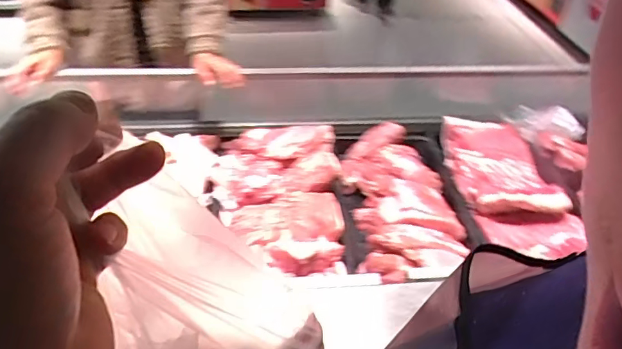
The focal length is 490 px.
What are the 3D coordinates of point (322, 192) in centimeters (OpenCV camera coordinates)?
(3.1, 4.6, 127.3)

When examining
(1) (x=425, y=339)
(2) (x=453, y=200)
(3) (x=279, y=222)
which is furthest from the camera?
(2) (x=453, y=200)

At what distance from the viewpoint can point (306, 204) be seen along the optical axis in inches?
47.64

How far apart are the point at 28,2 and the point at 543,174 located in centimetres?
141.5

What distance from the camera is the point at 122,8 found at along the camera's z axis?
1.252 metres

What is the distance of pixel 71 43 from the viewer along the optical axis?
128.0cm

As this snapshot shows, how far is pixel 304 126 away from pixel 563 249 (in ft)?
2.443

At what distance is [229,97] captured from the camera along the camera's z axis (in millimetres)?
1333

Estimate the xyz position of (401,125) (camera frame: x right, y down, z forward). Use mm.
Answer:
(278, -150, 1509)

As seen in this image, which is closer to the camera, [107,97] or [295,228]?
[295,228]

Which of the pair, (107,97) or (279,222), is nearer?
(279,222)

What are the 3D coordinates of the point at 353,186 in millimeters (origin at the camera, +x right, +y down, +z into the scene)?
(114, 32, 1315)

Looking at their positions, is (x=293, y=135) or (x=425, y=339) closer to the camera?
(x=425, y=339)

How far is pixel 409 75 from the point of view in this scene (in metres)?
1.440

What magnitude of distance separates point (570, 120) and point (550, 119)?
0.199 ft

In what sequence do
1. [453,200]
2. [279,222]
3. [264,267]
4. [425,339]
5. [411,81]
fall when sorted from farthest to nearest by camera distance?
1. [411,81]
2. [453,200]
3. [279,222]
4. [264,267]
5. [425,339]

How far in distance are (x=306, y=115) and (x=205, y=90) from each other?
0.982ft

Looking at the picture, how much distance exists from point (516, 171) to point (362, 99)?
18.57 inches

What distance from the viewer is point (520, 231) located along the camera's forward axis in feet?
3.817

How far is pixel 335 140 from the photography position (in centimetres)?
139.3

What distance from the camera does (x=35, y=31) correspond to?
1220mm

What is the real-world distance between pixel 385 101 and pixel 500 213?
475mm

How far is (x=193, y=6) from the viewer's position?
4.160ft
